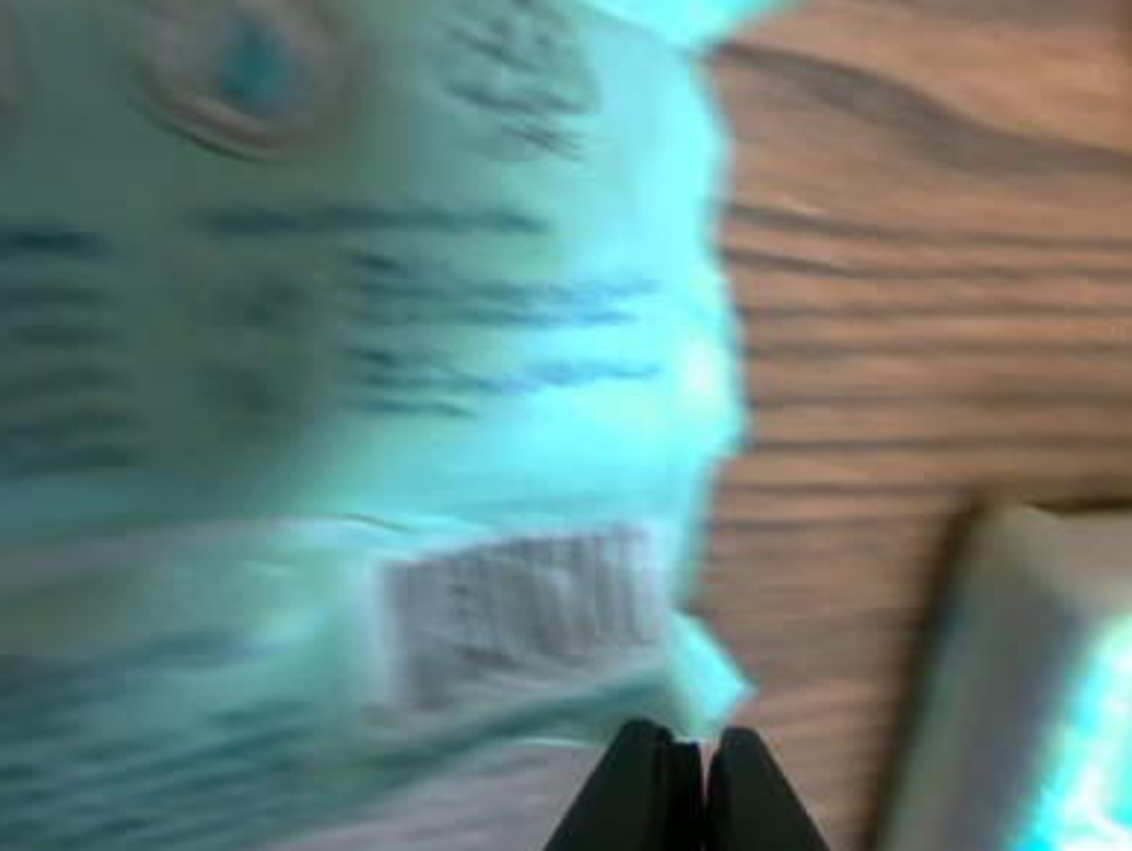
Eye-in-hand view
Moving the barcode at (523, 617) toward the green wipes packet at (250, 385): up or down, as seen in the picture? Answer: Up
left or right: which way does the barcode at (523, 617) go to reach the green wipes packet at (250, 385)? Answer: Left
